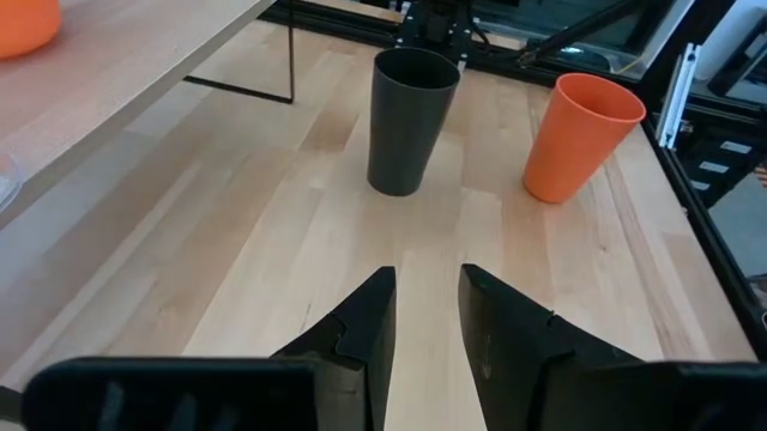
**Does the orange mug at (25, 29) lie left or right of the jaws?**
left

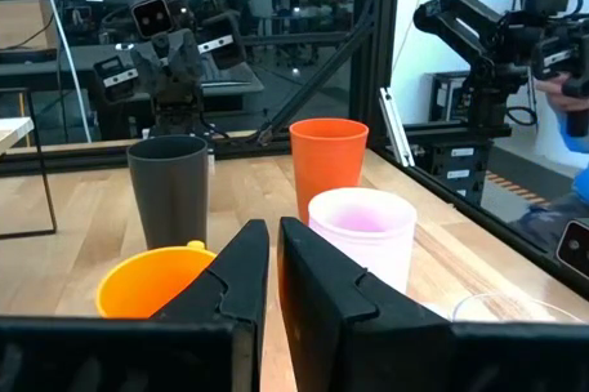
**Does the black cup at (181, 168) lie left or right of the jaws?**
left

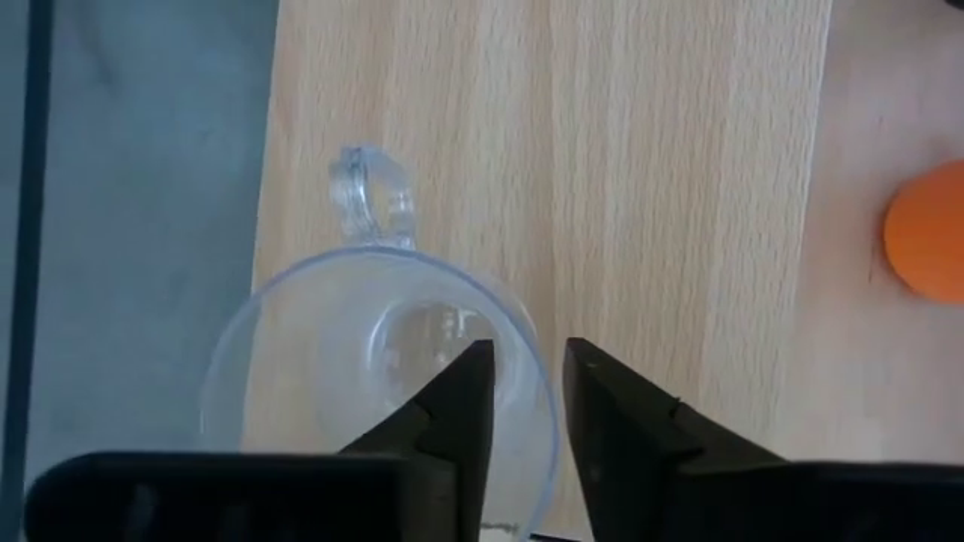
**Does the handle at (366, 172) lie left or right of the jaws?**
left

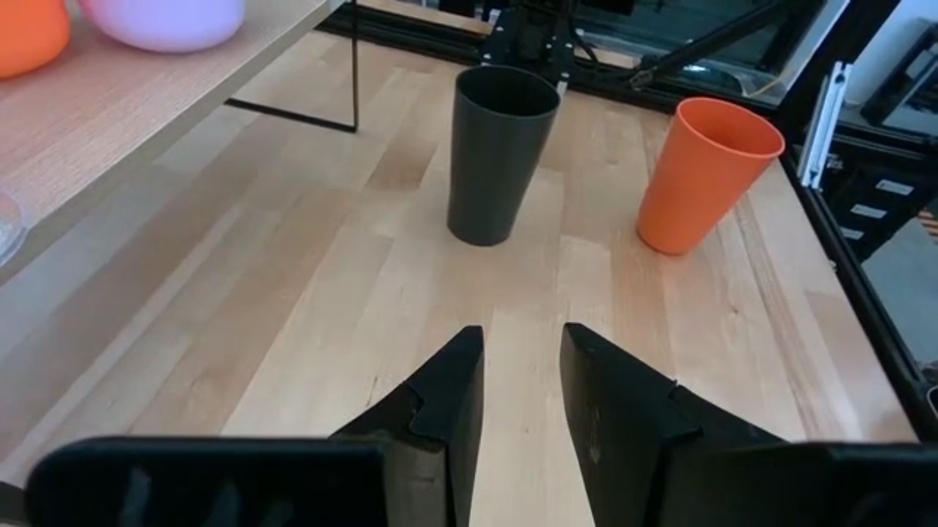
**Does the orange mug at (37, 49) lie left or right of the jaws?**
left

